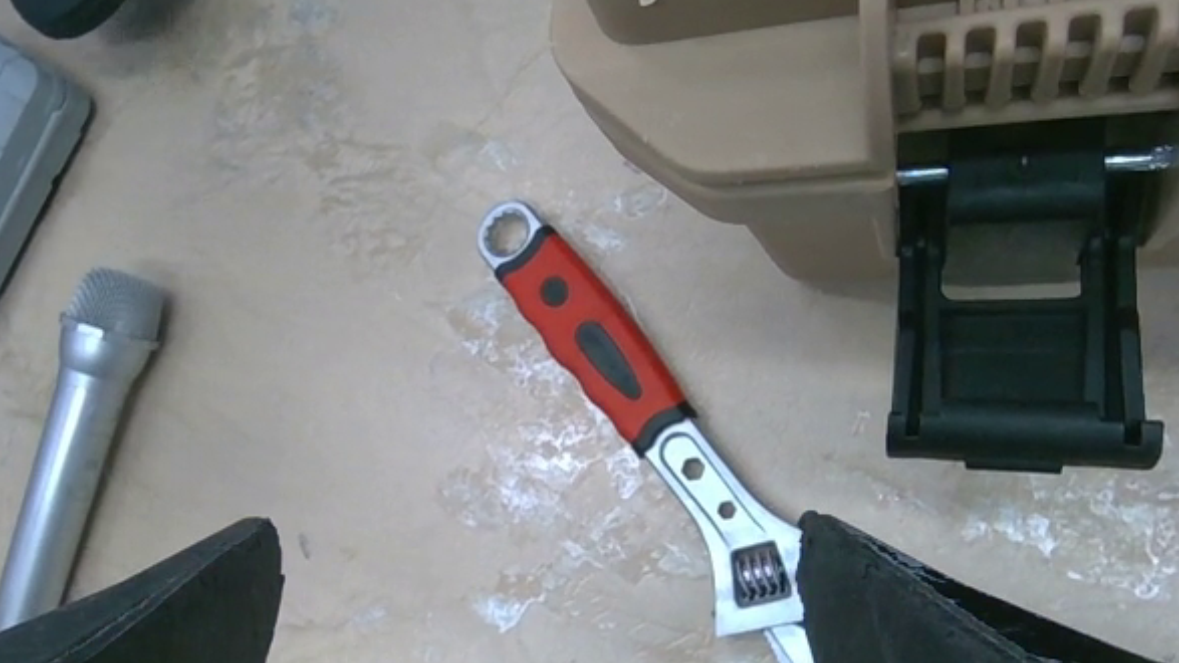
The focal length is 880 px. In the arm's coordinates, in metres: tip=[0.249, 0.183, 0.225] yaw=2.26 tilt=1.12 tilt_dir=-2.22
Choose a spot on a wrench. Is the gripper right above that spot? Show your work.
Wrench: pixel (575, 312)
Going straight down, the gripper lands at: (757, 623)
Error right in the picture ≈ -0.066 m
Error up in the picture ≈ 0.129 m
Picture right, in the arm's axes = (cos(yaw), sin(yaw)) = (cos(2.26), sin(2.26)) = (-0.636, 0.772)
Picture up, in the arm's axes = (-sin(yaw), cos(yaw)) = (-0.772, -0.636)
Move = error right * picture right + error up * picture up = -0.066 * (-0.636, 0.772) + 0.129 * (-0.772, -0.636) = (-0.058, -0.133) m
Target = tip + move = (0.249, 0.183) + (-0.058, -0.133) = (0.191, 0.050) m
Length of the move = sqrt((-0.058)^2 + (-0.133)^2) = 0.145 m
Lined up (within 0.02 m)? 0.145 >= 0.02, so no
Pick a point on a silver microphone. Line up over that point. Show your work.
Silver microphone: pixel (113, 318)
Going straight down, the gripper lands at: (757, 623)
Error right in the picture ≈ -0.315 m
Error up in the picture ≈ 0.157 m
Picture right, in the arm's axes = (cos(yaw), sin(yaw)) = (cos(2.26), sin(2.26)) = (-0.636, 0.772)
Picture up, in the arm's axes = (-sin(yaw), cos(yaw)) = (-0.772, -0.636)
Move = error right * picture right + error up * picture up = -0.315 * (-0.636, 0.772) + 0.157 * (-0.772, -0.636) = (0.079, -0.343) m
Target = tip + move = (0.249, 0.183) + (0.079, -0.343) = (0.328, -0.160) m
Length of the move = sqrt(0.079^2 + (-0.343)^2) = 0.352 m
Lined up already (within 0.02 m)? 0.352 >= 0.02, so no
